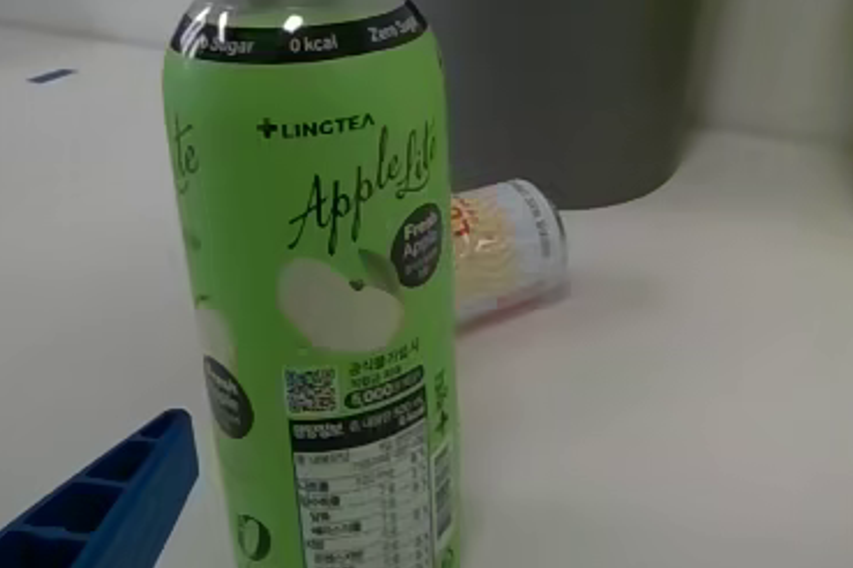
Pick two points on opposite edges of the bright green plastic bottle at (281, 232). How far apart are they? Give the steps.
Real size ≈ 5.9 cm
Edges: (185, 241), (448, 219)
Size in pixels = sqrt((448 - 185)^2 + (241 - 219)^2) = 264 px
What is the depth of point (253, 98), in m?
0.179
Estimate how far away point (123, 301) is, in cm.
40.7
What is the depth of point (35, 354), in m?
0.367
